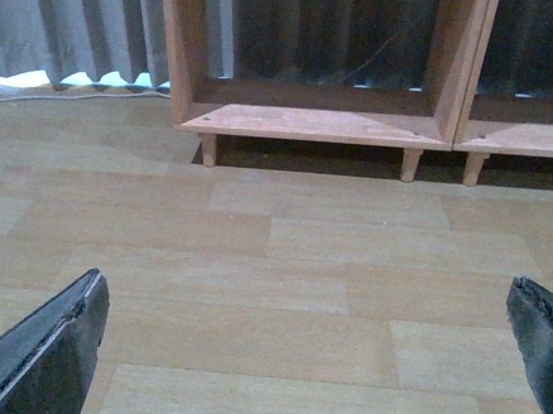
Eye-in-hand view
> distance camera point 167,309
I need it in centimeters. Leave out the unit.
80.8
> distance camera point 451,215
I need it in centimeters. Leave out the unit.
103.5
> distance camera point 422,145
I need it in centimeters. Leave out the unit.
108.5
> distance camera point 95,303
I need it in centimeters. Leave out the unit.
9.3
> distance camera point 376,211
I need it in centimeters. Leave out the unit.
103.6
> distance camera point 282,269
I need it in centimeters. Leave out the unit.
89.3
